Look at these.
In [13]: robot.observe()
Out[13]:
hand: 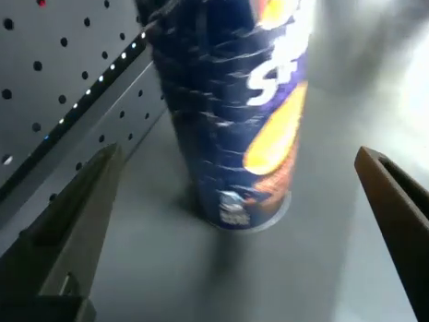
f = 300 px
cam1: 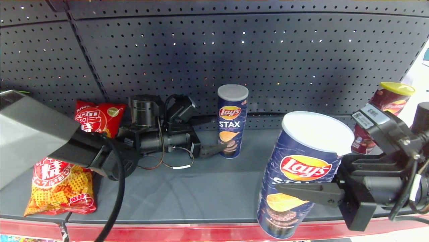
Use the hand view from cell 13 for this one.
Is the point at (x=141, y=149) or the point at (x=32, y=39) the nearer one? The point at (x=32, y=39).
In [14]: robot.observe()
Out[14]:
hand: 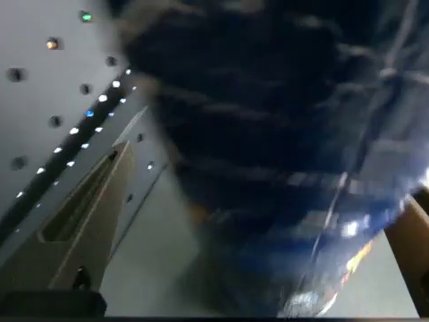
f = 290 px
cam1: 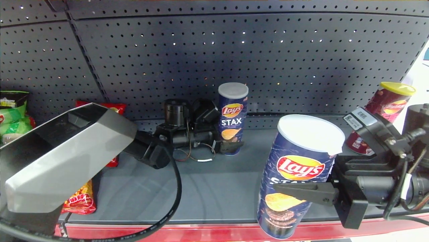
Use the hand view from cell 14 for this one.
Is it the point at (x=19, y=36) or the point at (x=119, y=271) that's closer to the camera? The point at (x=19, y=36).
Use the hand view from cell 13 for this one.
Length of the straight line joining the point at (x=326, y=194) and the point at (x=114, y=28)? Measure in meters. Approx. 0.185 metres.
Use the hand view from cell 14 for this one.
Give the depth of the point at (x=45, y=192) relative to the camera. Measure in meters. Approx. 0.126 metres.
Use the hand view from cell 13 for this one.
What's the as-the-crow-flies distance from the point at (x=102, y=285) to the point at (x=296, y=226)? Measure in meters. Approx. 0.131 metres.
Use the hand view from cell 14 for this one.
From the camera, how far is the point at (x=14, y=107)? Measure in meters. Approx. 0.108 metres.
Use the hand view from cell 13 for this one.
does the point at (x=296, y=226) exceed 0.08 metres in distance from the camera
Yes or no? Yes.
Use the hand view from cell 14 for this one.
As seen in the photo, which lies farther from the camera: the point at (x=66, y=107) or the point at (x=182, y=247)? The point at (x=182, y=247).
